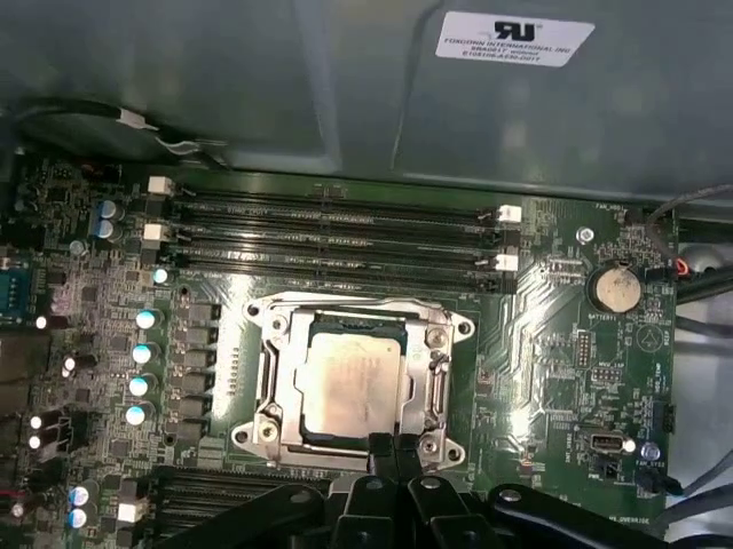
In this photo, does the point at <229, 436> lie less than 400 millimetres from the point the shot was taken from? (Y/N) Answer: Y
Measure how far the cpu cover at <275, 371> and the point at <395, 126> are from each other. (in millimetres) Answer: 113 millimetres
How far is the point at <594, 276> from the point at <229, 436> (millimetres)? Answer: 177 millimetres
